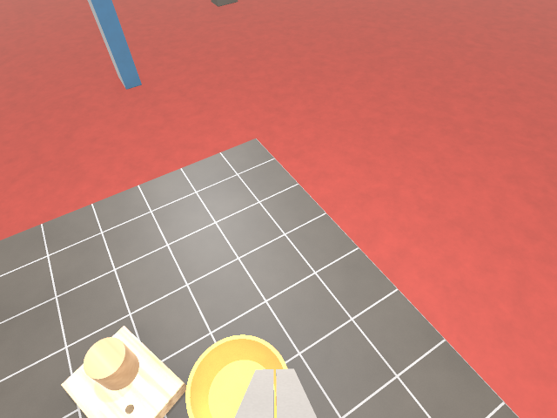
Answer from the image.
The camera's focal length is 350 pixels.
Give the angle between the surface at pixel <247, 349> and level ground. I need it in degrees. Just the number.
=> 66
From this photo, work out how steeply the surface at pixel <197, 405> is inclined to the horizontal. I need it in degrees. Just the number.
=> 69
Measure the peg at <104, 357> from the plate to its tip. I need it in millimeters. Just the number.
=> 28
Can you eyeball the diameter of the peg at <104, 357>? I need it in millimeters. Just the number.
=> 27
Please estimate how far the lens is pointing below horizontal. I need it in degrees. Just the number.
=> 49
